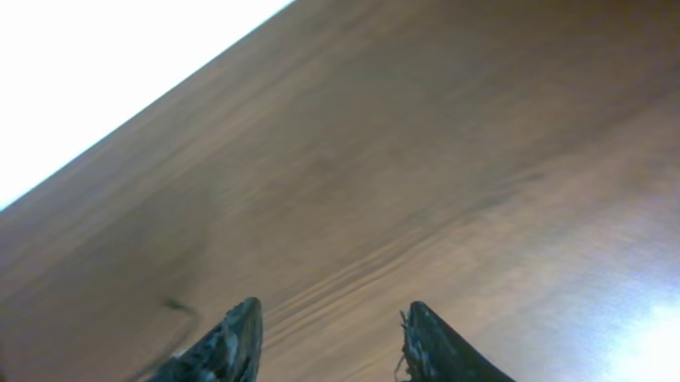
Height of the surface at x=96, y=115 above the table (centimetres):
3.8
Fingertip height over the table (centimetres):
30.0
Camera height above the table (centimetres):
39.7
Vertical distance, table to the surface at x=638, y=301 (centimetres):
0.0
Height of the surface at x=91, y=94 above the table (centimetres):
7.0
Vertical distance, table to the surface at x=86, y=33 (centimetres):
13.8
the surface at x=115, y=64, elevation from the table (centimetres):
8.4
